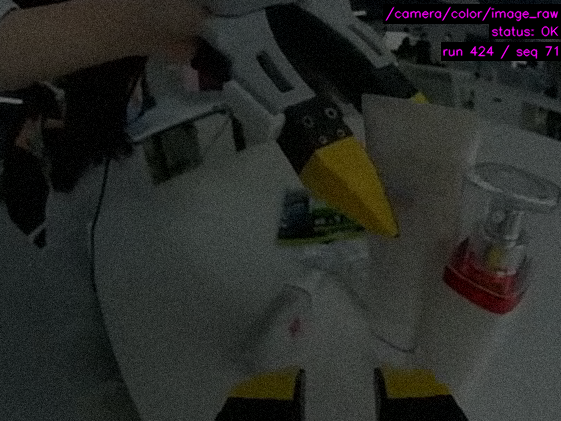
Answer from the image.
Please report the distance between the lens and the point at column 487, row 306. About 9.2 cm
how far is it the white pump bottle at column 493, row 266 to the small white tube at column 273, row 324 About 17.0 cm
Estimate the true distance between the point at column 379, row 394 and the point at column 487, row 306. About 5.7 cm
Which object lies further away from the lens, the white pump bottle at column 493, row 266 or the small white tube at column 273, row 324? The small white tube
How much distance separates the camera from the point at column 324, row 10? About 13.9 cm
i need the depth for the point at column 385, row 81 About 13.6 cm
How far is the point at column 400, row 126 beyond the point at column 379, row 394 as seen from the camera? About 4.3 cm
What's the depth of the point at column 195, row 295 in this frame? About 30.6 cm
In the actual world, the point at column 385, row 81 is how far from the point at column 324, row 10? About 5.6 cm
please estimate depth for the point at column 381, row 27 About 436.1 cm
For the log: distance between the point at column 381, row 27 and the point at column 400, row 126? About 559.2 cm
